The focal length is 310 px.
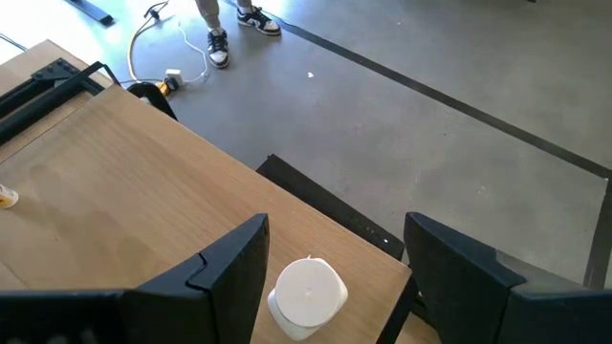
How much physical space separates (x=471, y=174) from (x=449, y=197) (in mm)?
180

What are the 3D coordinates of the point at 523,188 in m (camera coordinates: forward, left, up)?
(1.412, -0.970, -0.074)

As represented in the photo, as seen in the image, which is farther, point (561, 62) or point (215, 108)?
point (561, 62)

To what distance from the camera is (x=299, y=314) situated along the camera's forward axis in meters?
0.176

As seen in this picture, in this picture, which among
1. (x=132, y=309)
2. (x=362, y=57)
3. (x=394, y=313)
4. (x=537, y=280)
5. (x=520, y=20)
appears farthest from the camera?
(x=520, y=20)

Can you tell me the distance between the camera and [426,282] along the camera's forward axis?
0.292 feet

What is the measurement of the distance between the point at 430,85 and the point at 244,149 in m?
1.078

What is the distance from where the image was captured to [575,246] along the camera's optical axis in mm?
1283

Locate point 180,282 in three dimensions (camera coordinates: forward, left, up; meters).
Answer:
(0.060, 0.026, -0.021)

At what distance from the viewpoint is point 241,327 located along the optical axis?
0.075m

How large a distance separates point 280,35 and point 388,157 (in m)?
1.019

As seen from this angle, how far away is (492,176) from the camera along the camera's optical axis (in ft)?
4.713

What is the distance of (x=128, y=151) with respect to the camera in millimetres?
324

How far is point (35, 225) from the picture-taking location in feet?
0.923

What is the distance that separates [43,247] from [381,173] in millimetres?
1275

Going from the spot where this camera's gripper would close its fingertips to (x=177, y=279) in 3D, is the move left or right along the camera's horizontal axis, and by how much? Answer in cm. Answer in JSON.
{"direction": "left", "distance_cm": 3.7}

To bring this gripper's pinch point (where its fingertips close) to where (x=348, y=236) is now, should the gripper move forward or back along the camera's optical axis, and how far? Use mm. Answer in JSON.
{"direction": "forward", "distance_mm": 179}

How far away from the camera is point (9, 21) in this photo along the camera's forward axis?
1837 mm

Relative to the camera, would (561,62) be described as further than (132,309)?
Yes

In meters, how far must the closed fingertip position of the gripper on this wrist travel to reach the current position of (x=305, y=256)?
0.179

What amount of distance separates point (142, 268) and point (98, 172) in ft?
0.382

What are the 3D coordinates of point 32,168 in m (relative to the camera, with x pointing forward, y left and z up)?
(0.309, 0.282, 0.004)

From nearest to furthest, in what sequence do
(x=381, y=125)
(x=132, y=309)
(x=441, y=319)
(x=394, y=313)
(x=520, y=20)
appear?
(x=132, y=309) → (x=441, y=319) → (x=394, y=313) → (x=381, y=125) → (x=520, y=20)

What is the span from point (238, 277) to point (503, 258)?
0.202ft

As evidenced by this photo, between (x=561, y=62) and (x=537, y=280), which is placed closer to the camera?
(x=537, y=280)

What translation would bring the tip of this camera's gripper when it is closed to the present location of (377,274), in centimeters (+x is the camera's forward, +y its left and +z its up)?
(16.2, -4.6, -7.1)

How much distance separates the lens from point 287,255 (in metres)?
0.278
